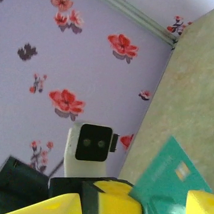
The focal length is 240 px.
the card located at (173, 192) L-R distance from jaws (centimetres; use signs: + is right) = 2.9
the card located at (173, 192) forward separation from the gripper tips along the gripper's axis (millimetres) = 59
